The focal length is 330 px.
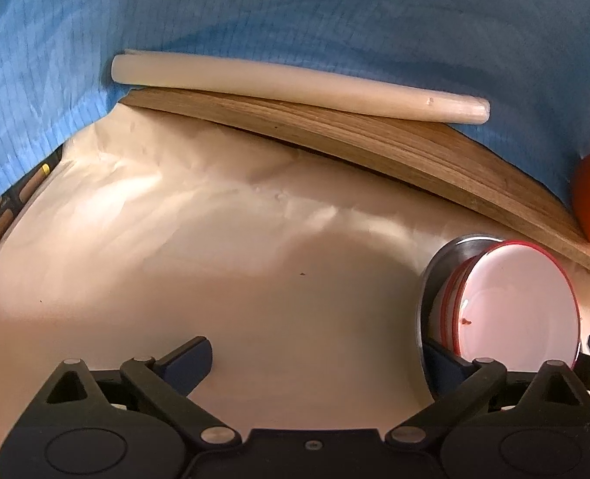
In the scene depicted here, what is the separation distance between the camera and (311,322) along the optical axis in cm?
17.2

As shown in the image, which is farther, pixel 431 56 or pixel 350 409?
pixel 431 56

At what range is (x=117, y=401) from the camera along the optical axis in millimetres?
82

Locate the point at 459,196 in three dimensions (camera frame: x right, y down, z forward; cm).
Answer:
(9.4, -2.6, 16.7)

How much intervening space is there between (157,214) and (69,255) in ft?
0.21

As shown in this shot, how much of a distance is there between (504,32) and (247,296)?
233 millimetres

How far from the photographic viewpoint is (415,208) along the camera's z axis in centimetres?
21.9

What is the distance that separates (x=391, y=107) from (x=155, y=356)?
0.608 feet

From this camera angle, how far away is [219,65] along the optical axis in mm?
156

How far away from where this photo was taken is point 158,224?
19.3 cm

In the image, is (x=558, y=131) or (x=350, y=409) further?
(x=558, y=131)

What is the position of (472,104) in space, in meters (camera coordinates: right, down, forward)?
(0.114, -0.091, 0.174)

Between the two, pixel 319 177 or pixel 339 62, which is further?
pixel 319 177

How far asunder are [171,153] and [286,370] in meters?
0.16

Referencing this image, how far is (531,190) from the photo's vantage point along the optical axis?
17.4cm

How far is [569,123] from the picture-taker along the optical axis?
0.16 m

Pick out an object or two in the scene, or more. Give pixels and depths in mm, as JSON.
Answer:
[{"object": "steel bowl", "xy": [430, 286], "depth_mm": 141}, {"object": "pale stick", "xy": [297, 86], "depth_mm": 162}, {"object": "pale paper-covered table", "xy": [223, 247], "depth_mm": 191}]

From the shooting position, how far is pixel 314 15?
160mm
